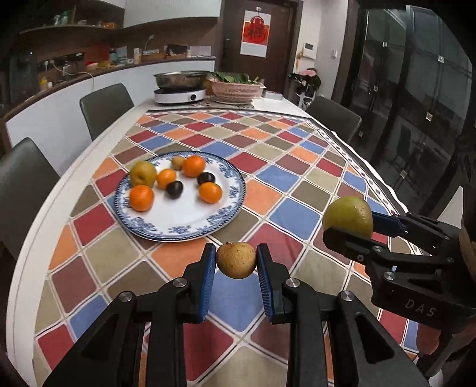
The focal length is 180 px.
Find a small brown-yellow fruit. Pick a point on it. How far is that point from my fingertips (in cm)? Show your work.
Where the fingertips would meet: at (235, 250), depth ~ 13.1 cm
Small brown-yellow fruit: at (236, 260), depth ~ 10.5 cm
Forward = object depth - fingertip depth = 10.5 - 13.1 = -2.6 cm
Right of the fingertips ~ 0.0 cm
Down from the fingertips ~ 0.0 cm
Straight-line distance = sqrt(forward**2 + right**2 + down**2) = sqrt((-2.6)**2 + 0.0**2 + 0.0**2) = 2.6 cm
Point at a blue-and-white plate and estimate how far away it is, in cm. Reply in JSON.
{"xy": [181, 225], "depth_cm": 23.6}
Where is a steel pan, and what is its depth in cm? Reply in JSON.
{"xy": [180, 88], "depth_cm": 65.7}
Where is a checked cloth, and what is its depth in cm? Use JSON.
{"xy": [280, 185], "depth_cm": 33.2}
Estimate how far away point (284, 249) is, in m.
0.232
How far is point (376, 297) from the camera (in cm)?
6.8
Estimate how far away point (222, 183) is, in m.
0.311
